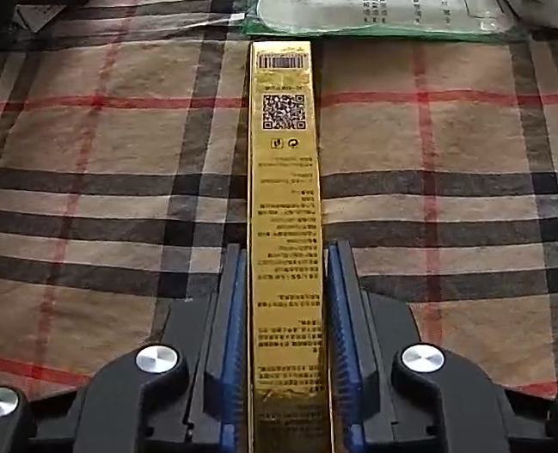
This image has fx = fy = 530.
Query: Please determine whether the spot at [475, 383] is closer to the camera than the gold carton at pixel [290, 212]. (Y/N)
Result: Y
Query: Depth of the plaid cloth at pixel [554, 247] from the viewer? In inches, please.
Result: 5.1 inches, roughly.
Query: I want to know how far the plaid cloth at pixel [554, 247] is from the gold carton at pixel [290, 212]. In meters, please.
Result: That's roughly 0.072 meters.
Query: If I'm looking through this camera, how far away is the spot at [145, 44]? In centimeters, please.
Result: Somewhere near 16.9 centimeters.
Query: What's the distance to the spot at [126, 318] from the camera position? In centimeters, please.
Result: Estimated at 13.4 centimeters.
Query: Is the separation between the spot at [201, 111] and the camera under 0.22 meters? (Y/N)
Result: Y
